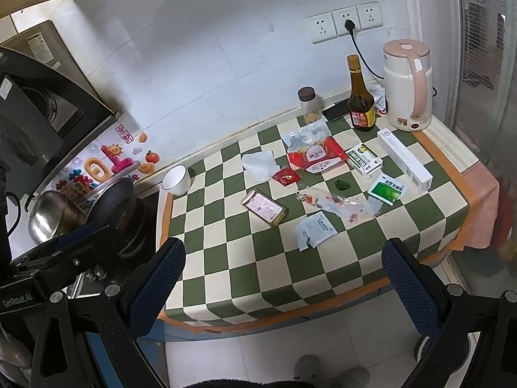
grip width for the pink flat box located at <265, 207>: 5.9 centimetres
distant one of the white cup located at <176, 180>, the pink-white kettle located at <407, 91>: The white cup
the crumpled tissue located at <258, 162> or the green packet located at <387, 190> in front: The green packet
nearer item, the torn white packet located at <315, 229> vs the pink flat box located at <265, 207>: The torn white packet
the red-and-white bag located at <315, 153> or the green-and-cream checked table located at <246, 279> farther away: The red-and-white bag
